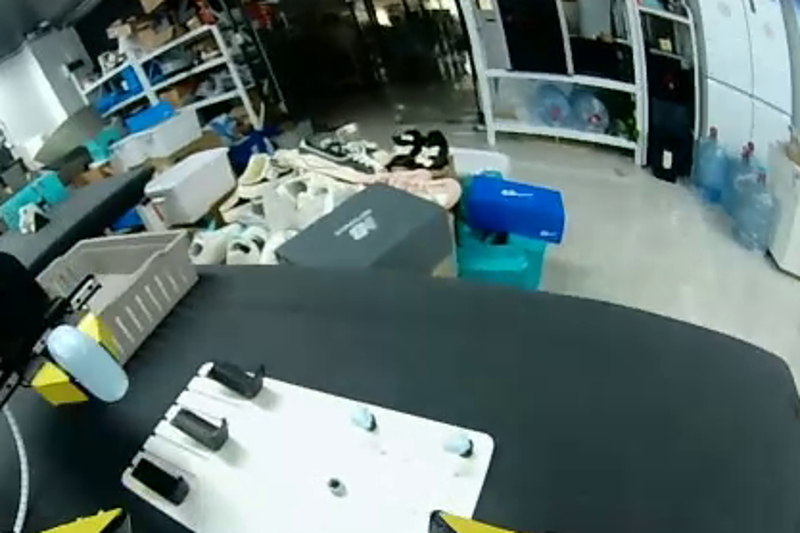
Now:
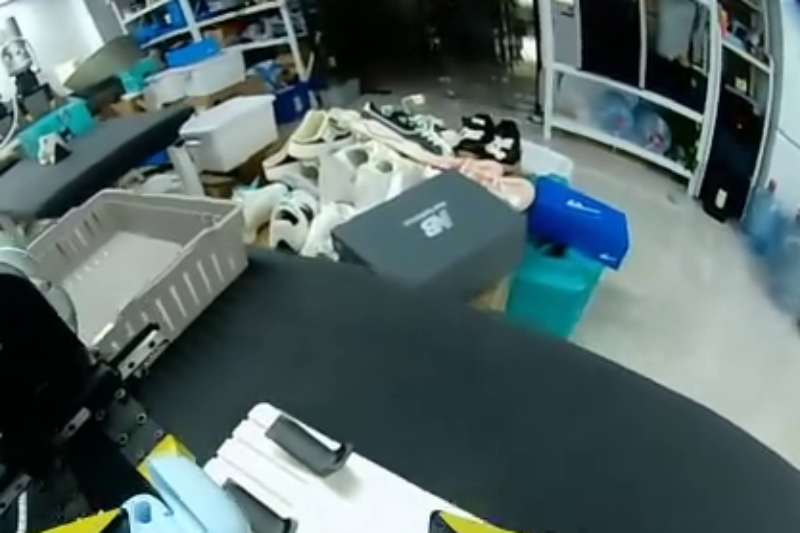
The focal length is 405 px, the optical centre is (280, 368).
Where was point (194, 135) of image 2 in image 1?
[159, 192]
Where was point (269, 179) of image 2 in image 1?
[226, 221]
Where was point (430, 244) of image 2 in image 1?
[358, 245]
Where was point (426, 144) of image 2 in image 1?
[359, 166]
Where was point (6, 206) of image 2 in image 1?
out of view
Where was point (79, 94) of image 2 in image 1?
[50, 167]
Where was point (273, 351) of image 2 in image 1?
[217, 330]
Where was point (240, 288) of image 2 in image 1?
[193, 295]
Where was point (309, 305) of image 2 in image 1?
[244, 295]
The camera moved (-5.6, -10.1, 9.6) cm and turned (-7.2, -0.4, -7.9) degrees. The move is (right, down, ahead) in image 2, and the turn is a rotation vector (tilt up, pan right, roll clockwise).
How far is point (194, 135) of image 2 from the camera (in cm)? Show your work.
Same point in image 1: (159, 192)
Lens distortion: too large to triangulate
Depth by eye ≈ 144.2 cm
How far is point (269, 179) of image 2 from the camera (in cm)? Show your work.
Same point in image 1: (226, 221)
Lens distortion: too large to triangulate
Depth by eye ≈ 107.8 cm
